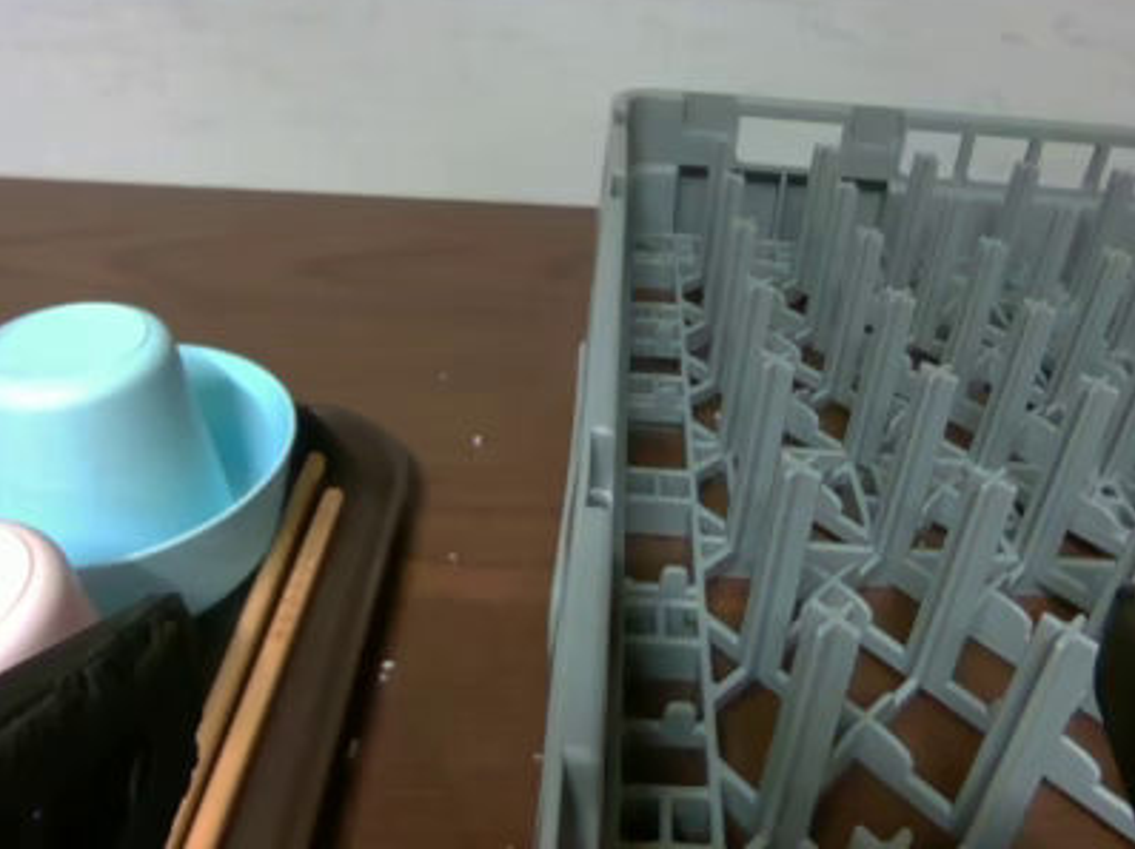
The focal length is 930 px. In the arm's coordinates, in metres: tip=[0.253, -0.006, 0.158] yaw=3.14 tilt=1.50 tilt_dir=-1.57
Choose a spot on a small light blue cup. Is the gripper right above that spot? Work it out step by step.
Small light blue cup: at (112, 437)
Going straight down, the gripper lands: below the picture
Offset right in the picture ≈ -0.143 m
Offset up in the picture ≈ 0.148 m
Picture right, in the arm's axes = (cos(yaw), sin(yaw)) = (cos(3.14), sin(3.14)) = (-1.000, 0.002)
Picture up, in the arm's axes = (-sin(yaw), cos(yaw)) = (-0.002, -1.000)
Move = offset right × picture right + offset up × picture up = -0.143 × (-1.000, 0.002) + 0.148 × (-0.002, -1.000) = (0.143, -0.148) m
New position = tip + move = (0.253, -0.006) + (0.143, -0.148) = (0.396, -0.154) m
Distance to move = √(0.143² + (-0.148)²) = 0.206 m
Lined up (within 0.02 m)? 0.206 ≥ 0.02, so no
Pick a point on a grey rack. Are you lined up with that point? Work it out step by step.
Grey rack: at (1013, 380)
Going straight down, the gripper lands: below the picture
Offset right in the picture ≈ 0.150 m
Offset up in the picture ≈ 0.232 m
Picture right, in the arm's axes = (cos(yaw), sin(yaw)) = (cos(3.14), sin(3.14)) = (-1.000, 0.002)
Picture up, in the arm's axes = (-sin(yaw), cos(yaw)) = (-0.002, -1.000)
Move = offset right × picture right + offset up × picture up = 0.150 × (-1.000, 0.002) + 0.232 × (-0.002, -1.000) = (-0.150, -0.232) m
New position = tip + move = (0.253, -0.006) + (-0.150, -0.232) = (0.103, -0.238) m
Distance to move = √((-0.150)² + (-0.232)²) = 0.276 m
Lined up (within 0.02 m)? 0.276 ≥ 0.02, so no
